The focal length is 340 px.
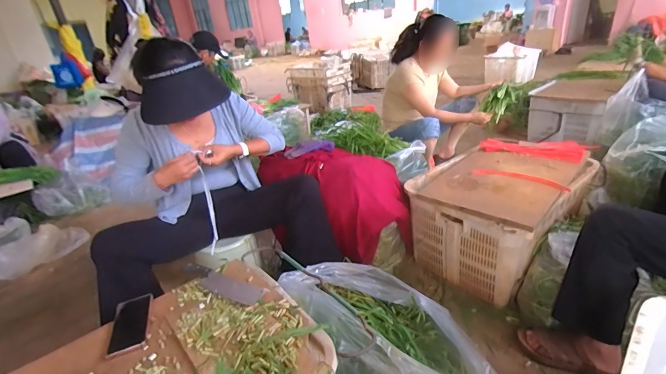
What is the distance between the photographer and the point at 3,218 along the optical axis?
200.2 centimetres

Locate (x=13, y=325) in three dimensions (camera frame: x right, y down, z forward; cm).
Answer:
(-128.8, 55.8, 138.1)

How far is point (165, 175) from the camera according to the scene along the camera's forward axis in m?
1.034

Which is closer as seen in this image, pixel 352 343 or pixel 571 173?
pixel 352 343

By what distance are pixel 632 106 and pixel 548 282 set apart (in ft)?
4.601

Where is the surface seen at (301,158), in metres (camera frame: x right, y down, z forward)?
(-0.122, -0.111, 1.312)

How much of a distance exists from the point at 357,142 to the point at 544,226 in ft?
2.783

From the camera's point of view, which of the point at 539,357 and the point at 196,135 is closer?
the point at 539,357

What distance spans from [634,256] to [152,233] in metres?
1.375

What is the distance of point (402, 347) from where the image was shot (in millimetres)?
884

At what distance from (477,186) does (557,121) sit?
1.498m

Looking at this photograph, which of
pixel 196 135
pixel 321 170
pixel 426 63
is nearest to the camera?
pixel 196 135

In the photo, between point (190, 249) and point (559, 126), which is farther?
point (559, 126)

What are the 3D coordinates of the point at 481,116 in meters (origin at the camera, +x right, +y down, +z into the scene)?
(0.771, -0.369, 1.781)

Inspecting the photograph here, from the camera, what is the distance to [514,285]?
113.4cm

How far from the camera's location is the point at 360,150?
63.32 inches

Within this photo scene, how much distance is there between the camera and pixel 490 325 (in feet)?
3.670

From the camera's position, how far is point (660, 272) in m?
0.816

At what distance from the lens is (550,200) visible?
1.048 metres

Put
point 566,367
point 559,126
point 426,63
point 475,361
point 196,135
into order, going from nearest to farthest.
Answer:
point 475,361
point 566,367
point 196,135
point 426,63
point 559,126

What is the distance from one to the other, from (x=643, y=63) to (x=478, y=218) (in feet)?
5.804

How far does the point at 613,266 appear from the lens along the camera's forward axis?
2.790 feet

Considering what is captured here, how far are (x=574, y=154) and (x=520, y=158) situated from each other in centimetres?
18.8
